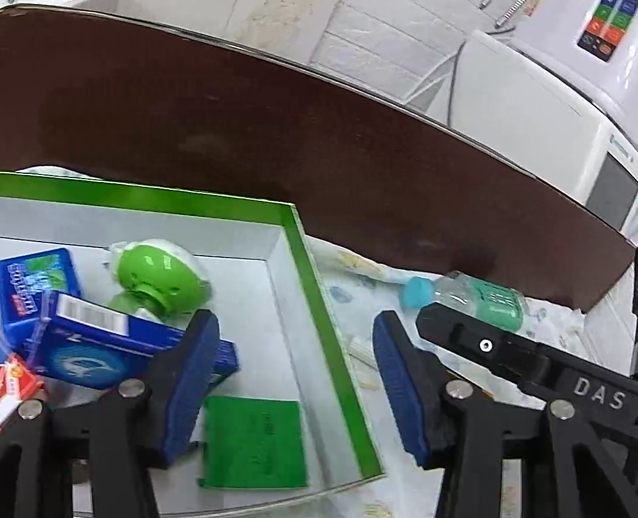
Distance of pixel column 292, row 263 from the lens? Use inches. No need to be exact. 11 in.
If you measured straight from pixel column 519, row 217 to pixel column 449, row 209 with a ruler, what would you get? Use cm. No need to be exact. 9 cm.
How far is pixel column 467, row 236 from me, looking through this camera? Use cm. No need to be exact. 33 cm.
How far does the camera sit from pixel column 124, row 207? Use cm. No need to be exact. 23 cm.
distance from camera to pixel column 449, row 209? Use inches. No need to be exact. 12 in.
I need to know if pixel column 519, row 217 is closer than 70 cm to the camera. Yes.
